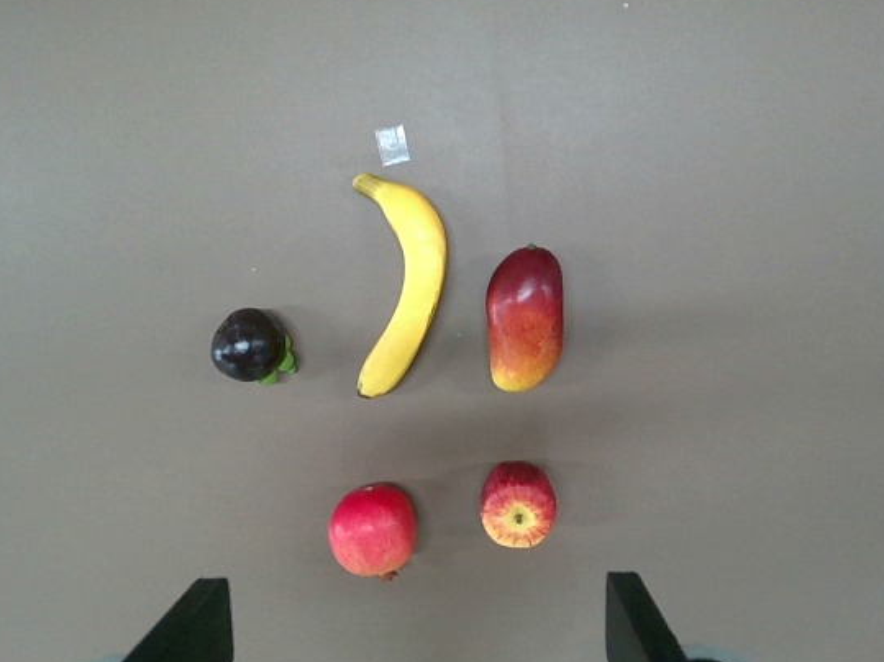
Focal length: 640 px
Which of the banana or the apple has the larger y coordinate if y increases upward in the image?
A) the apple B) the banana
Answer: B) the banana
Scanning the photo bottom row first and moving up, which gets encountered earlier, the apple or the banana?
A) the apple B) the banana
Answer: A) the apple
